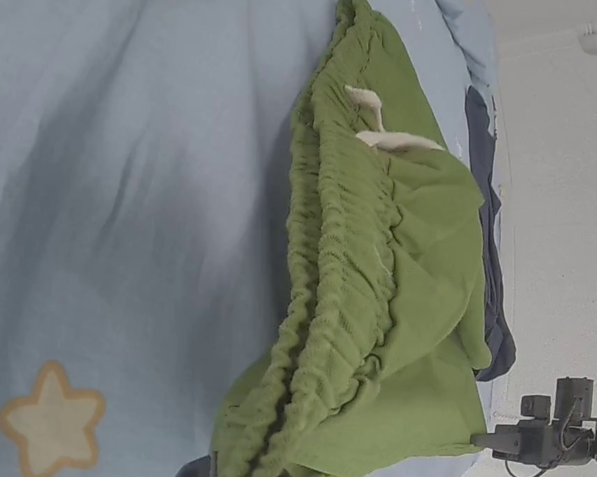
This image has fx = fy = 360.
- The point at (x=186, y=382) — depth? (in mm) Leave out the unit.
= 129
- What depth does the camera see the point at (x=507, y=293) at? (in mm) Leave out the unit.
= 971
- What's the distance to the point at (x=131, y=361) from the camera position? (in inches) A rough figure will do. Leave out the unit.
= 4
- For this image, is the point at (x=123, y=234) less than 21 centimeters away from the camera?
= yes
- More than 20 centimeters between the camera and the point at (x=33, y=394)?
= no
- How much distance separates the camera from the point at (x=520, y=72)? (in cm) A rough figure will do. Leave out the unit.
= 118
